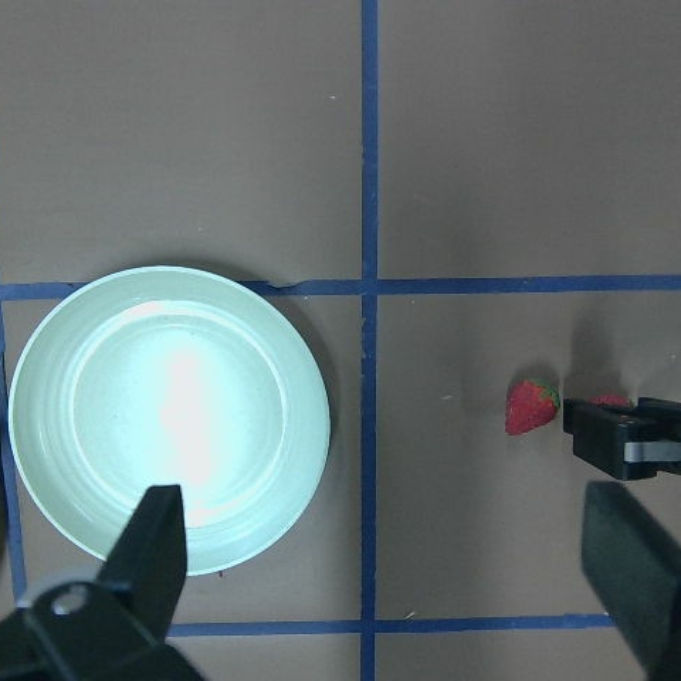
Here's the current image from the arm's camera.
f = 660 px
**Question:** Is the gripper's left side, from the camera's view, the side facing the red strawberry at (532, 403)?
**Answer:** no

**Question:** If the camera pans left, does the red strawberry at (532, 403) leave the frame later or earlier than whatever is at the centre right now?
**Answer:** earlier

